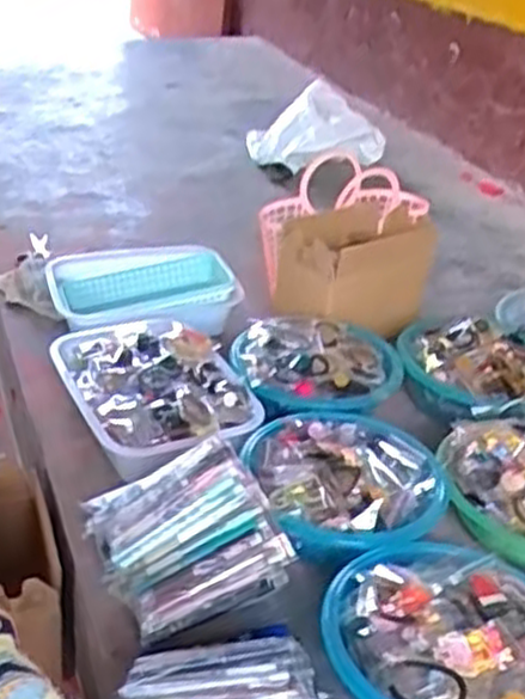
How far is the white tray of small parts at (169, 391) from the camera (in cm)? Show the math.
Opposite edges: (69, 333), (153, 470)
Actual span ~ 20.5 cm
Span in the image = sqrt((153 - 69)**2 + (470 - 333)**2) = 161 px
Focal length ~ 860 px
Distance = focal length * actual span / span in the image = 860 * 20.5 / 161 = 109.5 cm
